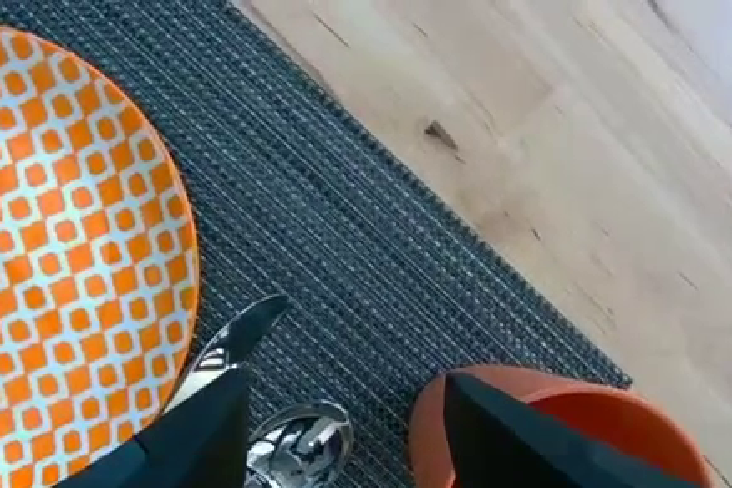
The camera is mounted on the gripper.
Q: If a printed copy of the photo were rotated by 180 degrees twice, where would the cup be, right or left? Return JSON.
A: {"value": "right"}
Q: Which edge of the image, right or left, is the gripper closer to than the cup is? Return JSON.
A: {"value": "left"}
